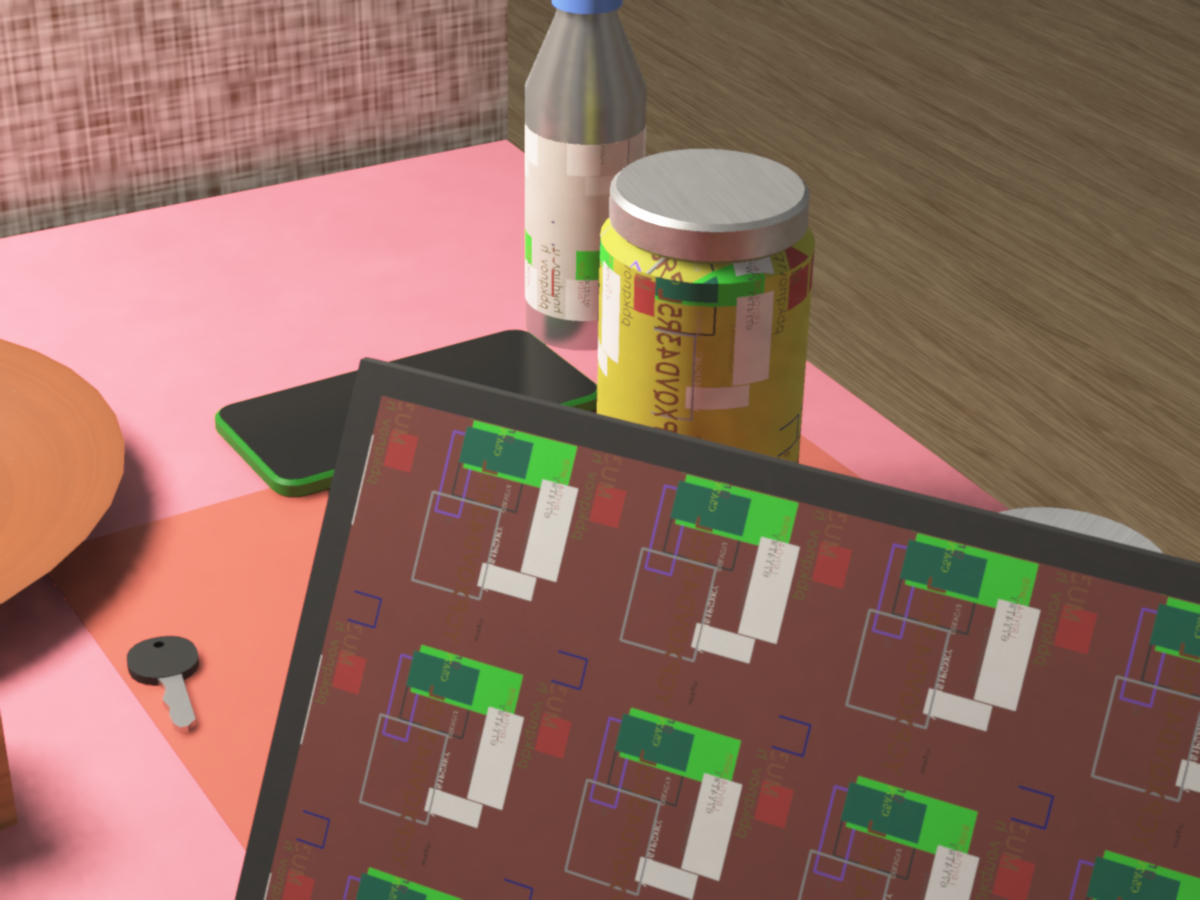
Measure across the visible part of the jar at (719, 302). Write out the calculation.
True size ≈ 7.5 cm
Opposite edges: (599, 294), (809, 309)
Apparent size = √((809 - 599)² + (309 - 294)²) = 211 px
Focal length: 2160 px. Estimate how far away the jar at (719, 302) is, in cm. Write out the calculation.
Distance from the camera = focal length · true size / apparent size = 2160 · 7.5 / 211 = 76.8 cm
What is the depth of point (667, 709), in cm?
53.8
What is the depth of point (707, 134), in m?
2.911
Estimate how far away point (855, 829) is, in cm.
52.0
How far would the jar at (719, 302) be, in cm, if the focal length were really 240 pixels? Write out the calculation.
Distance from the camera = focal length · true size / apparent size = 240 · 7.5 / 211 = 8.5 cm
